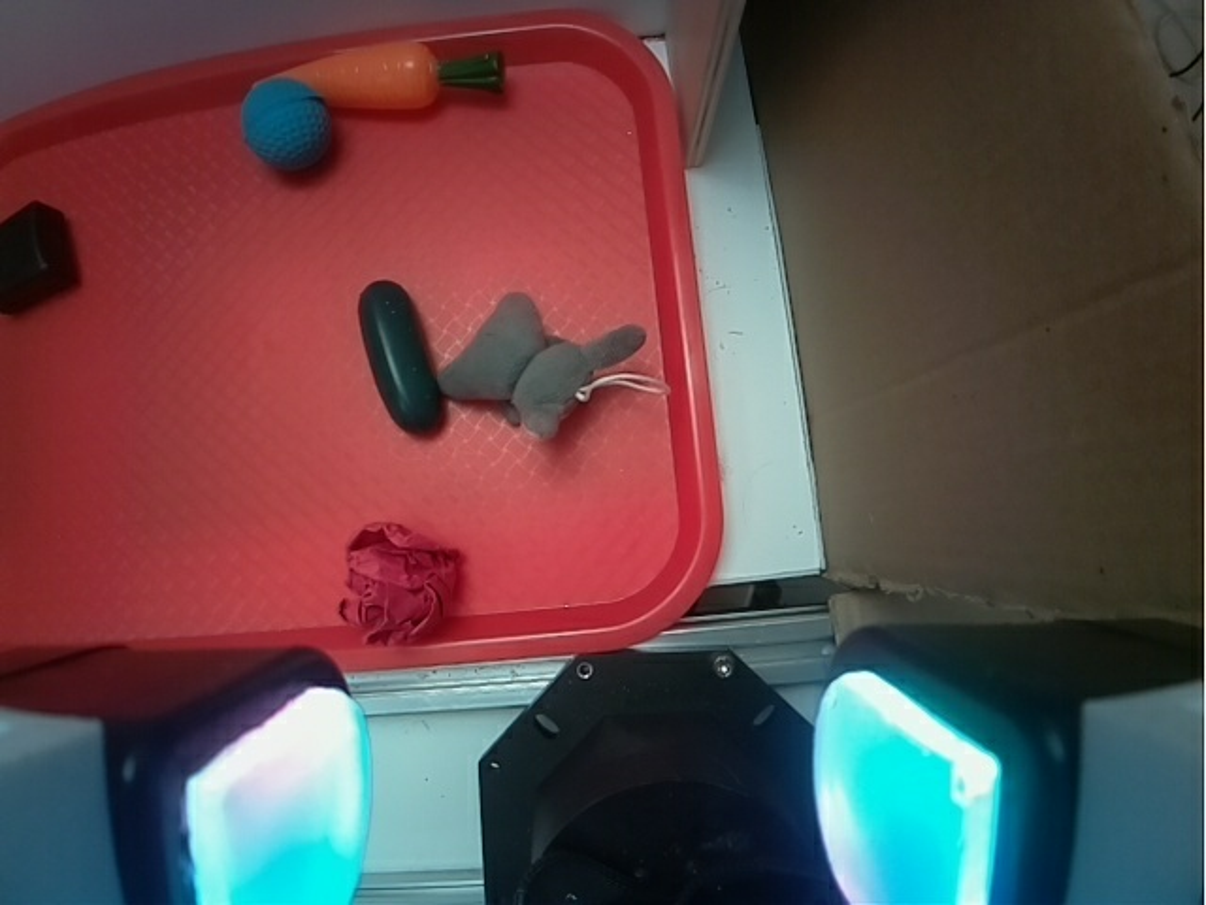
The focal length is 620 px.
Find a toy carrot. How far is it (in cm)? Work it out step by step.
Position in the image: (375, 74)
Edges: (391, 42), (391, 108)
Size in the image = 108 - 42 = 66 px
Physical size ~ 3.2 cm
Depth = focal length * physical size / size in the image = 620 * 3.2 / 66 = 30.1 cm
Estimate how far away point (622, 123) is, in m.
0.301
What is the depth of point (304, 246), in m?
0.301
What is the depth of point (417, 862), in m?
0.277
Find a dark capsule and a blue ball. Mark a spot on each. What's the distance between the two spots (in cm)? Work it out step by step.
Dark capsule: pixel (398, 353), depth ~ 27.5 cm
Blue ball: pixel (287, 123), depth ~ 27.5 cm
Offset in the image plane ~ 12.0 cm
Depth offset = 27.5 - 27.5 = 0.0 cm
Straight-line distance = sqrt(offset in the image plane**2 + depth offset**2) = sqrt(12.0**2 + 0.0**2) = 12.0 cm
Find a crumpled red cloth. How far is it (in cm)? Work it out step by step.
Position in the image: (398, 579)
Edges: (391, 645), (408, 529)
Size in the image = sqrt((408 - 391)**2 + (645 - 529)**2) = 117 px
Physical size ~ 5.1 cm
Depth = focal length * physical size / size in the image = 620 * 5.1 / 117 = 27.0 cm
